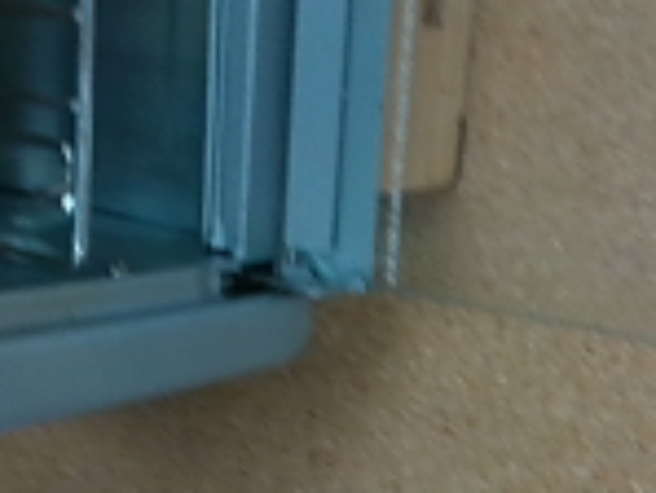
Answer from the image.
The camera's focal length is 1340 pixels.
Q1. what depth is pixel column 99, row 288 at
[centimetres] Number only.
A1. 29.0

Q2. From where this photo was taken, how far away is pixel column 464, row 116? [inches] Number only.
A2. 14.8

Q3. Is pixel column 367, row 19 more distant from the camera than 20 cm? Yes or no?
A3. yes

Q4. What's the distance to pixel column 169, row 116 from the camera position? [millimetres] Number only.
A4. 350

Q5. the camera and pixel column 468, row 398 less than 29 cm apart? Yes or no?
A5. no

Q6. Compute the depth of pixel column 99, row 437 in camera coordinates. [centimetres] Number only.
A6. 49.3

